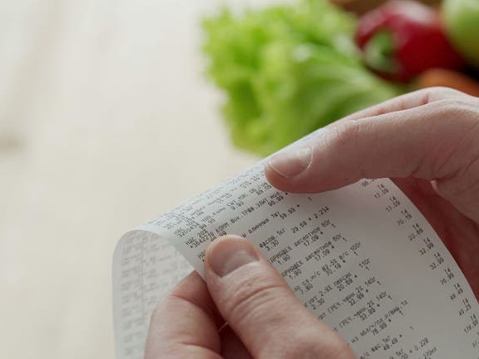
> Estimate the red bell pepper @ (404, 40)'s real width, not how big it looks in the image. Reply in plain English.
The red bell pepper @ (404, 40): about 86 mm.
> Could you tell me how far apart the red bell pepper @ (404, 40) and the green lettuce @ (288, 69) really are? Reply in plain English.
approx 130 mm
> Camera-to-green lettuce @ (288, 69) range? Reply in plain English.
It's roughly 1064 mm from the lens.
